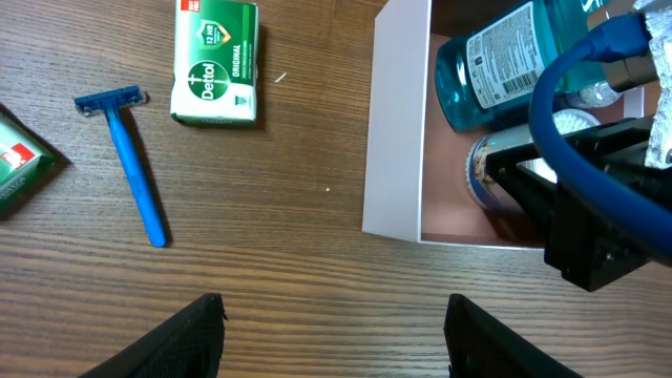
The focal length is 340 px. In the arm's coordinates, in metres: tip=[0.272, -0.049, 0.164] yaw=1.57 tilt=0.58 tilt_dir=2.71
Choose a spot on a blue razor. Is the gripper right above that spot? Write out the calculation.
Blue razor: pixel (106, 101)
Going straight down, the gripper lands at: (273, 247)
Gap right in the image ~ -0.115 m
Gap up in the image ~ 0.101 m
Image right, in the arm's axes = (cos(yaw), sin(yaw)) = (cos(1.57), sin(1.57)) = (0.001, 1.000)
Image up, in the arm's axes = (-sin(yaw), cos(yaw)) = (-1.000, 0.001)
Move = gap right * image right + gap up * image up = -0.115 * (0.001, 1.000) + 0.101 * (-1.000, 0.001) = (-0.101, -0.115) m
New position = tip + move = (0.272, -0.049) + (-0.101, -0.115) = (0.171, -0.164) m
Distance to move = sqrt((-0.101)**2 + (-0.115)**2) = 0.153 m
Lined up (within 0.02 m)? 0.153 >= 0.02, so no
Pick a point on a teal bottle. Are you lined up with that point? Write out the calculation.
Teal bottle: pixel (494, 61)
Going straight down, the gripper lands at: (273, 247)
Gap right in the image ~ 0.142 m
Gap up in the image ~ 0.134 m
Image right, in the arm's axes = (cos(yaw), sin(yaw)) = (cos(1.57), sin(1.57)) = (0.001, 1.000)
Image up, in the arm's axes = (-sin(yaw), cos(yaw)) = (-1.000, 0.001)
Move = gap right * image right + gap up * image up = 0.142 * (0.001, 1.000) + 0.134 * (-1.000, 0.001) = (-0.134, 0.142) m
New position = tip + move = (0.272, -0.049) + (-0.134, 0.142) = (0.138, 0.093) m
Distance to move = sqrt((-0.134)**2 + 0.142**2) = 0.195 m
Lined up (within 0.02 m)? 0.195 >= 0.02, so no
